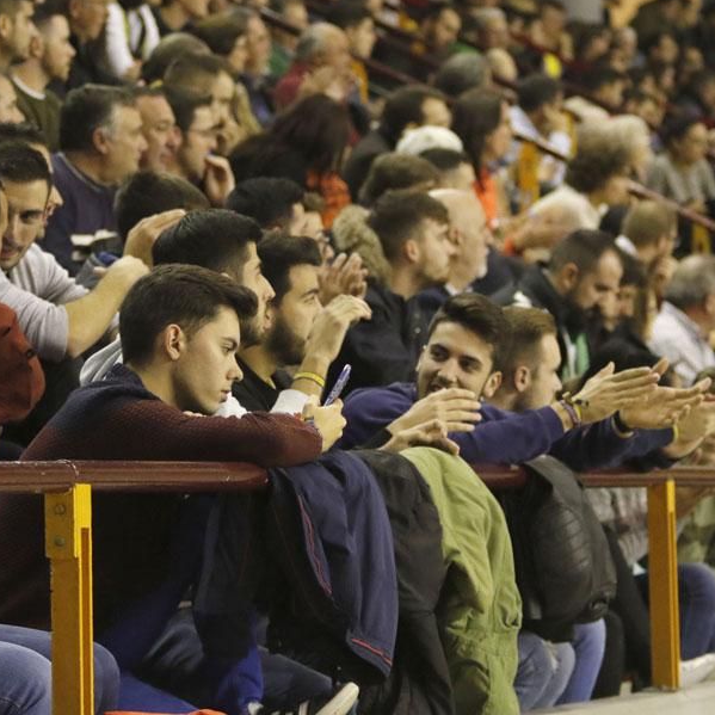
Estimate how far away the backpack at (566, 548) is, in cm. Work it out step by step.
Edge pixels: (541, 456), (570, 639)
Real size ≈ 39.0 cm
Size in the image = sqrt((570 - 541)^2 + (639 - 456)^2) = 185 px
Focal length ≈ 4380 px
Depth = focal length * real size / size in the image = 4380 * 39.0 / 185 = 923.4 cm
